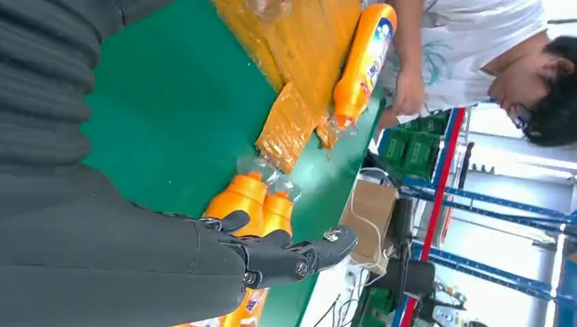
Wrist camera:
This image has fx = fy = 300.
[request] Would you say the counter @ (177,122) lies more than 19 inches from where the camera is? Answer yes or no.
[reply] no
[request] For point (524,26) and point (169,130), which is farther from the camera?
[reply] point (524,26)
